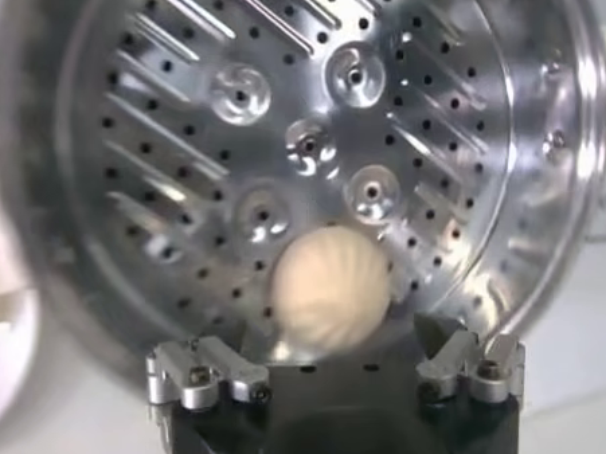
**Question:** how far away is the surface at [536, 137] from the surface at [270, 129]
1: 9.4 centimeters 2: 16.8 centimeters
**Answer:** 2

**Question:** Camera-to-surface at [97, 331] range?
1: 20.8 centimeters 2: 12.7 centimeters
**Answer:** 1

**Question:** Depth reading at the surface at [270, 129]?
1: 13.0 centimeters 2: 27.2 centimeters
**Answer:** 2

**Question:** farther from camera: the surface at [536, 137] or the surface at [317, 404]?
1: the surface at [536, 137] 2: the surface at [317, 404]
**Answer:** 1

